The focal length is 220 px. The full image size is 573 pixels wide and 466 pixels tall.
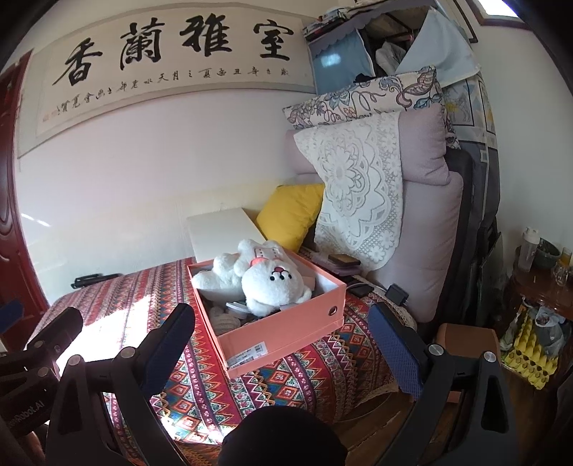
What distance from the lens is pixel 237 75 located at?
3.078 feet

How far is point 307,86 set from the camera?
1122 mm

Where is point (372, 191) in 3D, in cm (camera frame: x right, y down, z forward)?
(29.0, -16.9, 65.8)

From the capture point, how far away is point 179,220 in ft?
3.430

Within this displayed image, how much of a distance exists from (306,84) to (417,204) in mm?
1070

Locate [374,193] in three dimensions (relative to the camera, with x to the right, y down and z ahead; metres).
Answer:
(0.295, -0.160, 0.655)

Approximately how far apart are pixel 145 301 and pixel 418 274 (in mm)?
924

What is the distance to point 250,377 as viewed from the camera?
0.392 meters

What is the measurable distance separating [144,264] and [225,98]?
0.976 meters

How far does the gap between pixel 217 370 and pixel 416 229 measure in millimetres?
646

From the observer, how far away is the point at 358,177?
0.689 meters

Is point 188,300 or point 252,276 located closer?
point 252,276

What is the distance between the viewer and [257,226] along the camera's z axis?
110.7 centimetres

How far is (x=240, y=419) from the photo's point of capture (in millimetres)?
298

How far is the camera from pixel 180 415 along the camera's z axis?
0.293 metres

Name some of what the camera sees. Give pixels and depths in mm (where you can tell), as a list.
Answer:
- open pink box (287, 333): 393 mm
- black pen (93, 279): 862 mm
- patterned cloth (143, 298): 693 mm
- lace cover (358, 194)
- yellow cushion (290, 215): 967 mm
- cluttered side table (537, 287)

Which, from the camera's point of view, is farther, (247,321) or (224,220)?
(224,220)

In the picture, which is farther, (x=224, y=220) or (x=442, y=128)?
(x=224, y=220)
